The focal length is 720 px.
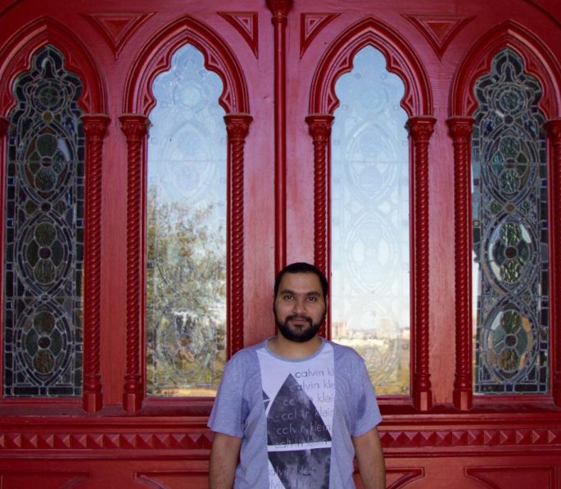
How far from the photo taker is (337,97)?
3233 mm

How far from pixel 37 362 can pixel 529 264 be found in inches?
86.8

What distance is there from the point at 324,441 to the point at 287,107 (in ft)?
4.96

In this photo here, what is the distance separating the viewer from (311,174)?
10.5ft

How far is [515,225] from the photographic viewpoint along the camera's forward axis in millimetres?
3221

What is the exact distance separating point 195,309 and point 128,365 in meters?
0.38

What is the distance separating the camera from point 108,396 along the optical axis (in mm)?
3081

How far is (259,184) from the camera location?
125 inches

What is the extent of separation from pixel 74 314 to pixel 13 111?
94 cm

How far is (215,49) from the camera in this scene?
323 cm

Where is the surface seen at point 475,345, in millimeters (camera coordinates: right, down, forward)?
(858, 444, 3167)

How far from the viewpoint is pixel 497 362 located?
125 inches

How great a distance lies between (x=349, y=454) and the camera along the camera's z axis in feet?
7.91

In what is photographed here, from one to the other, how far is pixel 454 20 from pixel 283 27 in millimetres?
764

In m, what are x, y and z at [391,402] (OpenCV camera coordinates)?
(0.48, 0.69, 3.13)

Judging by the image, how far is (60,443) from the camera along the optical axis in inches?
119

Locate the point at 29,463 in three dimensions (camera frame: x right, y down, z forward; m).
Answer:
(-1.07, 0.93, 3.02)

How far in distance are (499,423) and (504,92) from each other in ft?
4.79
